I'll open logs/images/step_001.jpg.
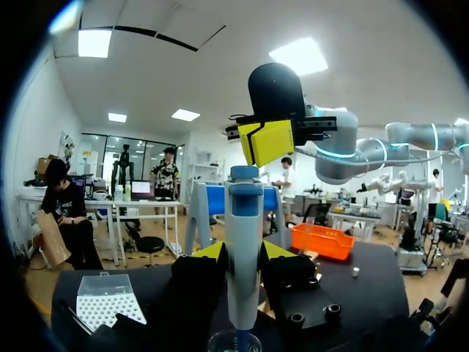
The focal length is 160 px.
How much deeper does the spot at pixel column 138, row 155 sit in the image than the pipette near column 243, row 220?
~455.1 cm
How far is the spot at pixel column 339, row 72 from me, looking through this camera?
~143.7 cm
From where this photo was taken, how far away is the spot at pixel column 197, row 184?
~33.2 cm
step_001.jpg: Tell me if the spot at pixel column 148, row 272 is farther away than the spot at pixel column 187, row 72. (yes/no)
no
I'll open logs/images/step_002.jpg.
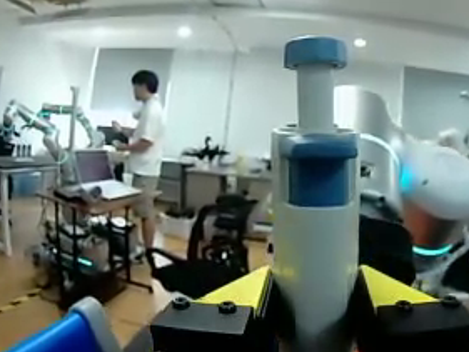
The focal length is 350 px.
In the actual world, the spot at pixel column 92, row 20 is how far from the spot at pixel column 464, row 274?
~476.3 cm
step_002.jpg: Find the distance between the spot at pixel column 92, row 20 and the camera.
~403.7 cm
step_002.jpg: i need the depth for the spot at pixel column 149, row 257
~187.3 cm
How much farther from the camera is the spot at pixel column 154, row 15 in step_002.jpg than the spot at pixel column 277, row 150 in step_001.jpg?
377.4 cm
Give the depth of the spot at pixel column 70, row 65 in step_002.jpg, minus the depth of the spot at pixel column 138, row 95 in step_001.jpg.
330.0 cm
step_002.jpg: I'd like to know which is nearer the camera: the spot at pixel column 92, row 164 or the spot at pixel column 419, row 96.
the spot at pixel column 92, row 164
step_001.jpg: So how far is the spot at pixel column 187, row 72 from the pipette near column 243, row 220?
~261.2 cm
